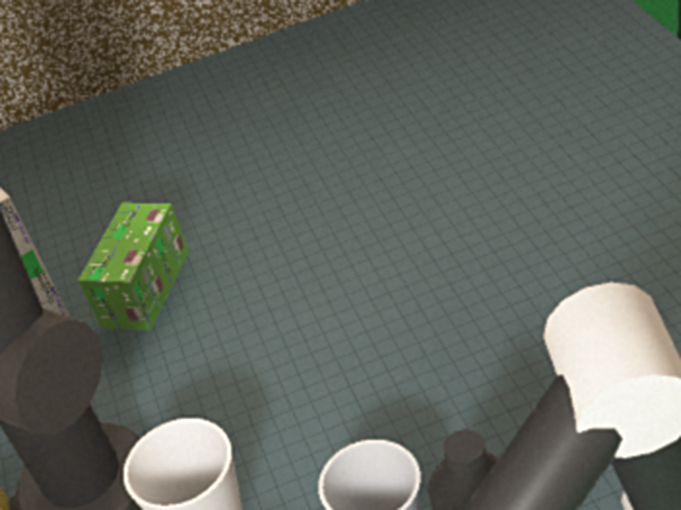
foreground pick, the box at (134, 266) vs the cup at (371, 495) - the cup
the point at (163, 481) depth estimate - 97.5 cm
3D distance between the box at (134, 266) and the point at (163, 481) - 27.1 cm
